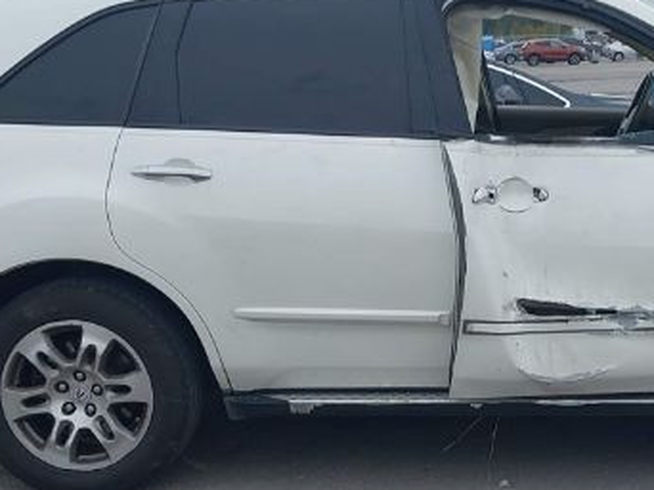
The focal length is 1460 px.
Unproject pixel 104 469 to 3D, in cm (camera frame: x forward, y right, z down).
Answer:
(539, -81, 82)

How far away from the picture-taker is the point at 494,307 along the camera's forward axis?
503 cm

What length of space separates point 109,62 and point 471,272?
154cm

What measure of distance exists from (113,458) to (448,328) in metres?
1.33

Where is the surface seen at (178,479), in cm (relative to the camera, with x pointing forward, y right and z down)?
(564, -57, 90)

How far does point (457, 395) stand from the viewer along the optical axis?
5.18 meters

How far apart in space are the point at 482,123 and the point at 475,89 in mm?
142

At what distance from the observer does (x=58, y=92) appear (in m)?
5.43

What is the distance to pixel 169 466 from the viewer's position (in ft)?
18.8

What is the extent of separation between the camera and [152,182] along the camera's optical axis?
5234 mm

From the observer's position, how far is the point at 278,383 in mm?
5316

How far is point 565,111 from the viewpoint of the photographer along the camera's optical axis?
7041 mm

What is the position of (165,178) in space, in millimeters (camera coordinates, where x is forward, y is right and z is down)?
(5222, -563, -230)

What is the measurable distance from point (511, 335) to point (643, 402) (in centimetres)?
55

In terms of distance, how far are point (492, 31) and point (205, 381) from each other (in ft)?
6.23

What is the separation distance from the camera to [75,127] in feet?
17.6

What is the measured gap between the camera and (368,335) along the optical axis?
519cm

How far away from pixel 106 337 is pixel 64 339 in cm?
17
